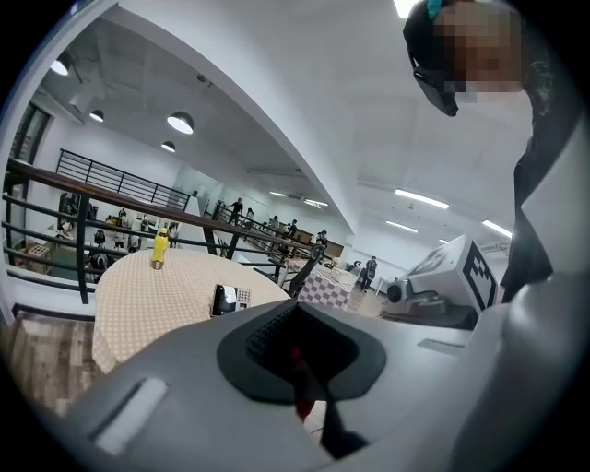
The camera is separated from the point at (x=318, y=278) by 1.480 m.
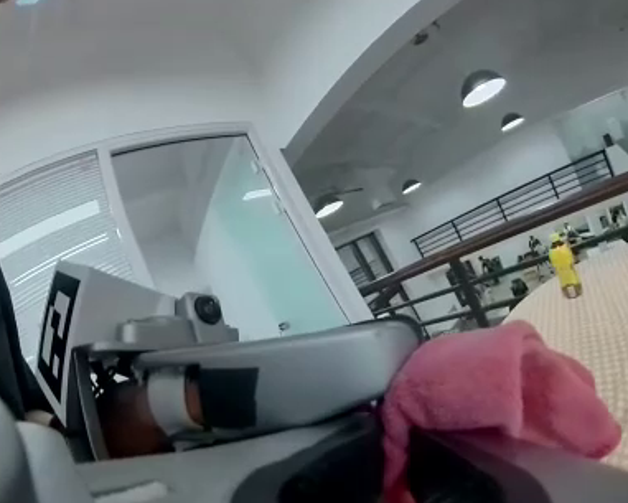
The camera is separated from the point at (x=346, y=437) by 0.071 m.
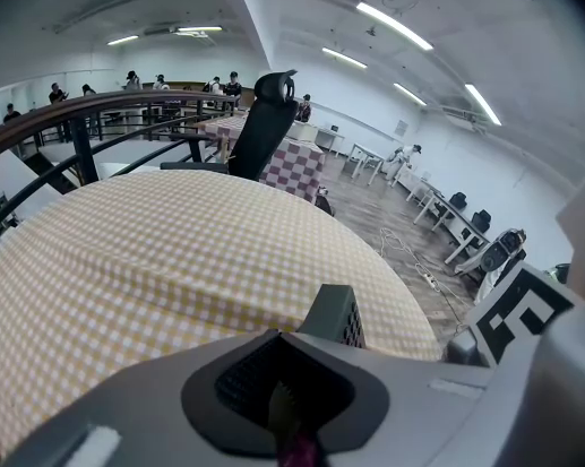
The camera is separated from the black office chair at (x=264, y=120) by 0.722 m.
